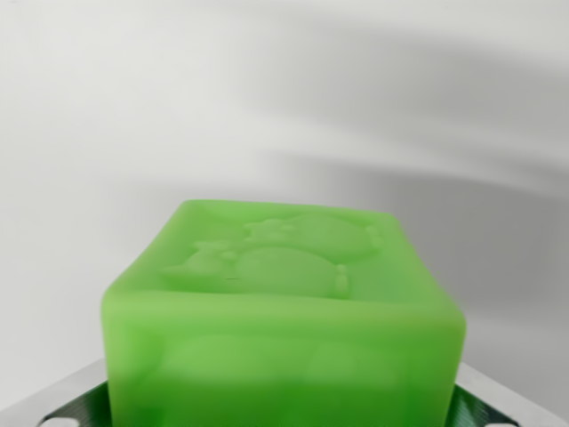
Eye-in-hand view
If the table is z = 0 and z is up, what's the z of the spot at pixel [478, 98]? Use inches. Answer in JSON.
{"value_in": 0.0}
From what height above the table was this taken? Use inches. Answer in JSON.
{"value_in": 8.2}
